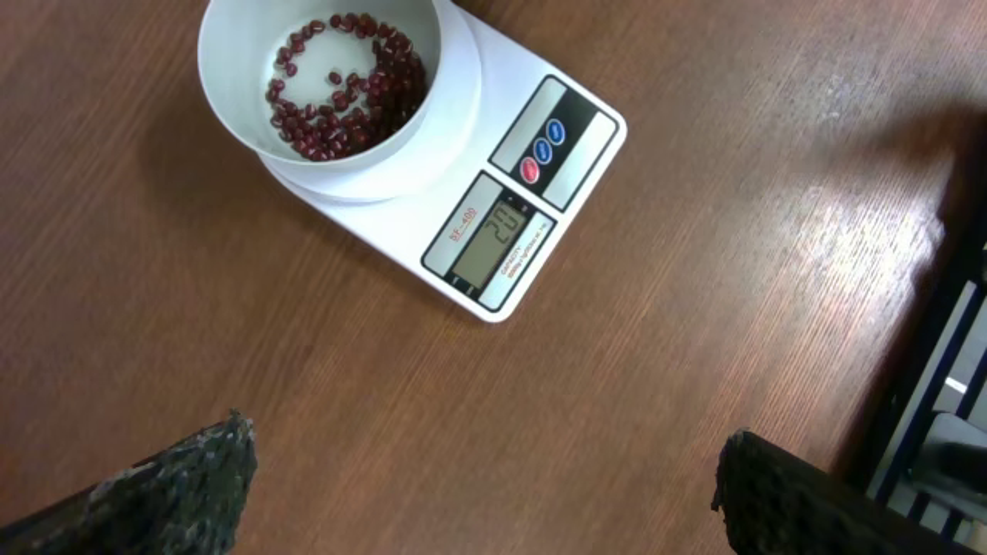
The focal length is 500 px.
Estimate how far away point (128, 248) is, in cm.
31.9
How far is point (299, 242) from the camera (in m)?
0.319
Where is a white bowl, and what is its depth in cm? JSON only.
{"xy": [249, 25], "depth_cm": 26.2}
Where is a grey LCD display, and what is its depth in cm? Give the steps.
Pixel: (501, 225)
Endpoints: (465, 280), (513, 209)
Size in the image = √((513 - 465)² + (280 - 209)²) = 86 px
Physical size ≈ 5.2 cm
Distance from the camera = focal length · physical size / size in the image = 500 · 5.2 / 86 = 30.2 cm
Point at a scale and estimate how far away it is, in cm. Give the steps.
Pixel: (498, 167)
Endpoints: (378, 249), (515, 43)
Size in the image = √((515 - 378)² + (249 - 43)²) = 247 px
Physical size ≈ 15.1 cm
Distance from the camera = focal length · physical size / size in the image = 500 · 15.1 / 247 = 30.6 cm
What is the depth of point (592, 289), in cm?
31.5
